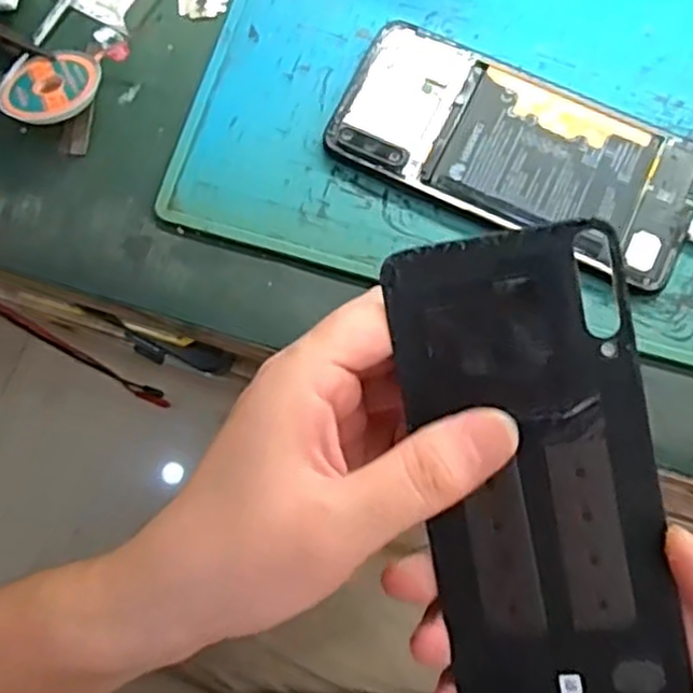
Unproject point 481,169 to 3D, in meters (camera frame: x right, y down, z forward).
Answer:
(0.058, -0.077, 0.322)

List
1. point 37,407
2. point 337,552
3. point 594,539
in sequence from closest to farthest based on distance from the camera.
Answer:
1. point 337,552
2. point 594,539
3. point 37,407

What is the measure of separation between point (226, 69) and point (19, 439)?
0.849 m

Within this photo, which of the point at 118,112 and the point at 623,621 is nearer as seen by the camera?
the point at 623,621

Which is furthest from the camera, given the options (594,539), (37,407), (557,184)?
(37,407)

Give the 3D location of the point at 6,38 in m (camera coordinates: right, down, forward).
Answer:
(-0.156, -0.142, 0.332)

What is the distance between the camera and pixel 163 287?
1.059 feet

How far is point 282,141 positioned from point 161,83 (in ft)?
0.211

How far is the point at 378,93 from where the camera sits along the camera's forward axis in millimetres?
330

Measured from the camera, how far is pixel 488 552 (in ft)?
0.808

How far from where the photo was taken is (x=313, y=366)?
230 mm

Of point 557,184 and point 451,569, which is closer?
point 451,569

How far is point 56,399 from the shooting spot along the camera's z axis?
105.8 centimetres

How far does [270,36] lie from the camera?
34.2 cm

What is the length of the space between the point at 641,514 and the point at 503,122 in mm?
177

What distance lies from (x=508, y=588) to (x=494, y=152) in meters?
0.179

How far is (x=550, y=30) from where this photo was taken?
344mm

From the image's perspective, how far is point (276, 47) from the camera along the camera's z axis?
0.341 m

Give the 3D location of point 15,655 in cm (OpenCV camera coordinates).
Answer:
(-10.6, 9.8, 24.8)

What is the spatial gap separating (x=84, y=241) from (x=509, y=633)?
230mm

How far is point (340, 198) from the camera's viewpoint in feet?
1.070

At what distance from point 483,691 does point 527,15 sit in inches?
11.24

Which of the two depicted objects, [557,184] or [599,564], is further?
[557,184]
